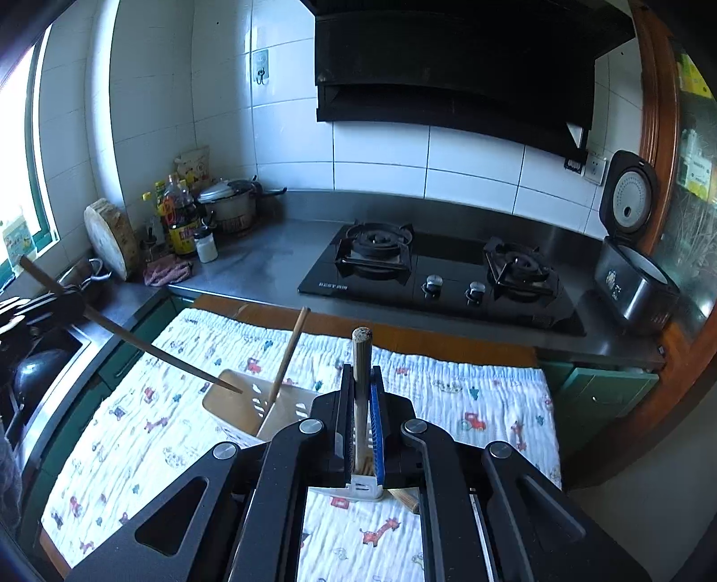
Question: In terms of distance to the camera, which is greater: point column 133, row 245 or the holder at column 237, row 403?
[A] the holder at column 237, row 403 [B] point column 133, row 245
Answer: B

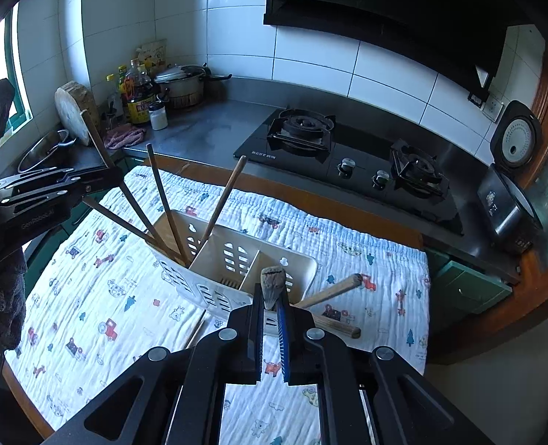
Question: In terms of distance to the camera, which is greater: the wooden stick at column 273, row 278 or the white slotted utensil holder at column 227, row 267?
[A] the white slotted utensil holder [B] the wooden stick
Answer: A

